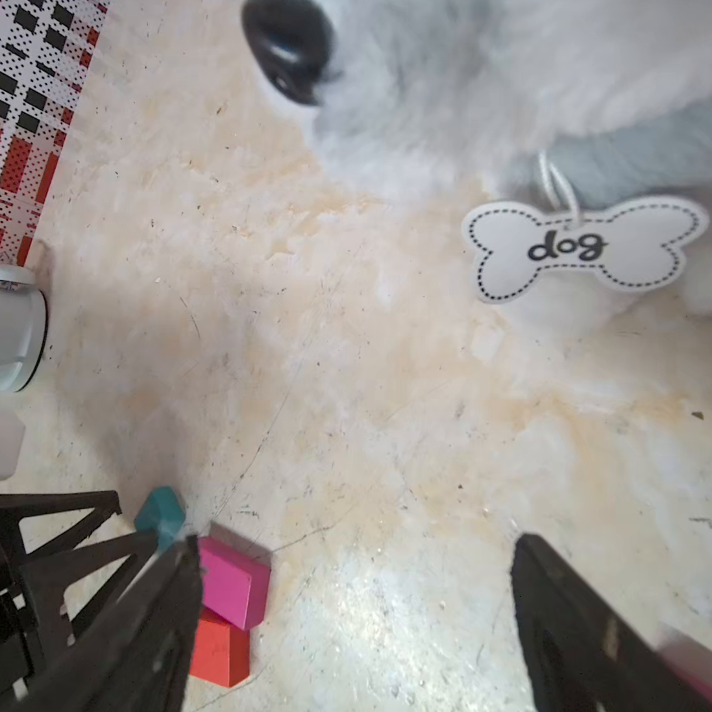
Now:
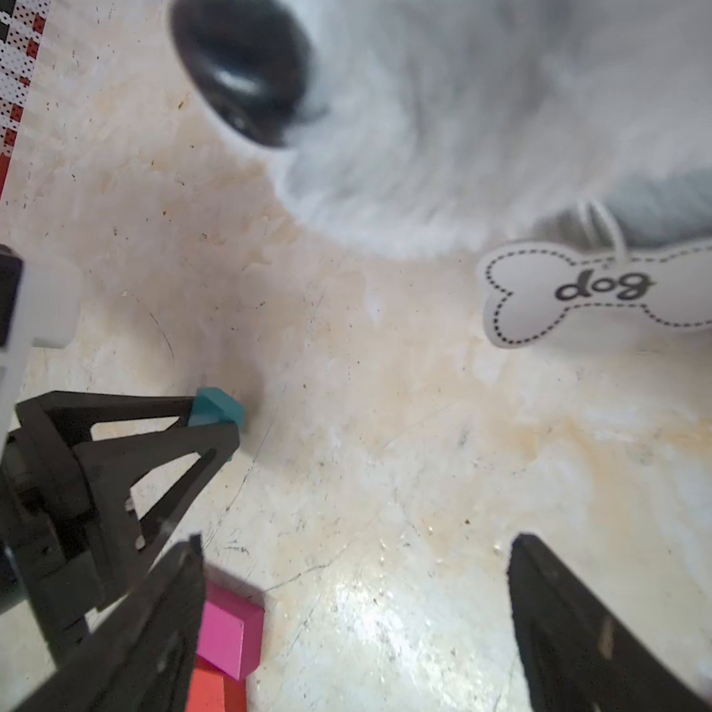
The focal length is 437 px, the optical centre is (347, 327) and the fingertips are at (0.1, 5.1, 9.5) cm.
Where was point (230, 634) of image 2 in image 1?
[238, 588]
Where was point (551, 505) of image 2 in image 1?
[536, 471]
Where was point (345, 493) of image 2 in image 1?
[350, 461]
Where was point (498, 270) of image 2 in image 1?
[478, 228]
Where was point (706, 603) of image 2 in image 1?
[671, 559]
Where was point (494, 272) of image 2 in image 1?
[475, 230]
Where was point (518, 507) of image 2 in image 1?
[507, 473]
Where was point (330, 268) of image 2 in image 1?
[346, 257]
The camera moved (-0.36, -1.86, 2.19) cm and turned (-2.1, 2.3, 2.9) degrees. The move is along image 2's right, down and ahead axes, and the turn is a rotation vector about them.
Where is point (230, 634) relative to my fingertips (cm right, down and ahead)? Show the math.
Same point in image 1: (238, 588)
Lens distortion: small
Corrected for the turn = (238, 588) rotated by (2.1, -2.3, -2.9) degrees = (235, 575)
Shift in y = 575 - 634 = -59 px
Pixels from centre = 575 - 327 = 248 px
Depth = (focal length * move down - pixels from centre * move ahead) / shift = (437 * (-1.86) - 248 * 2.19) / (-59) = (-812.82 - 543.12) / (-59) = -1355.94 / (-59) = 23.0 cm
Right of the camera ~ -6.2 cm
Down from the camera ~ 15.1 cm
From the fingertips = (right, down, depth) - fingertips = (-6.2, 15.1, 23.0) - (0.1, 5.1, 9.5) = (-6.3, 10.0, 13.5) cm
If I closed now, would that point be between the fingertips? no
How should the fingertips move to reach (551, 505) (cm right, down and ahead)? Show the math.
Same point in image 1: (536, 471)
Lens distortion: small
Corrected for the turn = (536, 471) rotated by (2.1, -2.3, -2.9) degrees = (520, 442)
Shift in y = 442 - 505 = -63 px
Pixels from centre = 442 - 327 = 115 px
Depth = (focal length * move down - pixels from centre * move ahead) / shift = (437 * (-1.86) - 115 * 2.19) / (-63) = (-812.82 - 251.85) / (-63) = -1064.67 / (-63) = 16.9 cm
Right of the camera ~ 7.8 cm
Down from the camera ~ 6.4 cm
From the fingertips = (right, down, depth) - fingertips = (7.8, 6.4, 16.9) - (0.1, 5.1, 9.5) = (7.7, 1.3, 7.4) cm
If I closed now, would that point be between the fingertips? no
